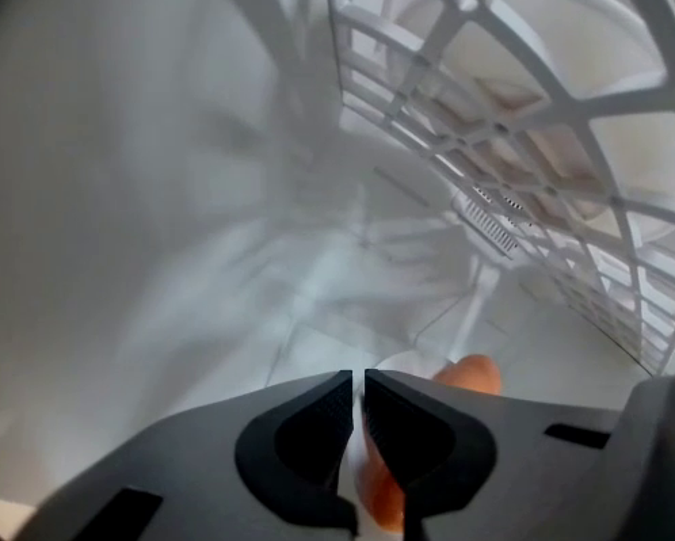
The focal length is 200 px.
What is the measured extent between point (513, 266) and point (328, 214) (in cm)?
22.6

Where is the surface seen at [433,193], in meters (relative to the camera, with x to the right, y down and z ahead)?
(0.090, -0.074, 0.175)

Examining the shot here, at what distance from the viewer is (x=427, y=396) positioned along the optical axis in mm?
68

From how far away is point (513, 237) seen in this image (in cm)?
18.7

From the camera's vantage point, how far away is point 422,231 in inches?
7.48

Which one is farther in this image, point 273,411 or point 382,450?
point 382,450

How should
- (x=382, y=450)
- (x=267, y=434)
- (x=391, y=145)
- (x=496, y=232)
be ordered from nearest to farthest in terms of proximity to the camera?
(x=267, y=434), (x=382, y=450), (x=391, y=145), (x=496, y=232)

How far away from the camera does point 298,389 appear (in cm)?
8.1

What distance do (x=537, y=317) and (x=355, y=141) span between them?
12.35 inches

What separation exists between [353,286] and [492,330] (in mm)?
211

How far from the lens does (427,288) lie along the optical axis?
8.41 inches

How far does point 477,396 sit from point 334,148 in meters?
0.19

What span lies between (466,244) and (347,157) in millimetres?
151

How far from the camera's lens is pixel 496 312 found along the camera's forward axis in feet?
0.73

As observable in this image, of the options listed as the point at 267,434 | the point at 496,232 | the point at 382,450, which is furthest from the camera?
the point at 496,232

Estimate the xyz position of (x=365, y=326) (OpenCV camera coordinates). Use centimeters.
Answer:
(3.0, 6.1, 21.6)

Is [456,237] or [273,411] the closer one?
[273,411]

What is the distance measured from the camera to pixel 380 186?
0.575ft

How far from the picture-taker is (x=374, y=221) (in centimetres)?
18.8

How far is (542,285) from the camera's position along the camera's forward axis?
19.8cm

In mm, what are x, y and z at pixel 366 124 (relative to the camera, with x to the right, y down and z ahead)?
(23, -126, 152)

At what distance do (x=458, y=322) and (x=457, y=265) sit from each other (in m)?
0.08

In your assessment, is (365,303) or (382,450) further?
(365,303)
